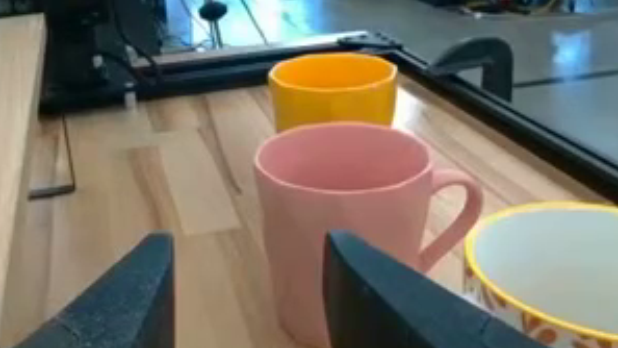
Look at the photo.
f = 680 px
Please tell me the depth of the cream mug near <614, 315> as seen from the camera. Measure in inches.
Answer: 10.6
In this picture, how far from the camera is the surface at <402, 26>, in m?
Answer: 4.166
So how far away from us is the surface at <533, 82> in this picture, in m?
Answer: 3.551
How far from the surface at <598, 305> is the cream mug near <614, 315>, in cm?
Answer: 0.6
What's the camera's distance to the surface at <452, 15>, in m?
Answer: 4.368
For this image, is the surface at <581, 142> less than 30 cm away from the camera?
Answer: No.
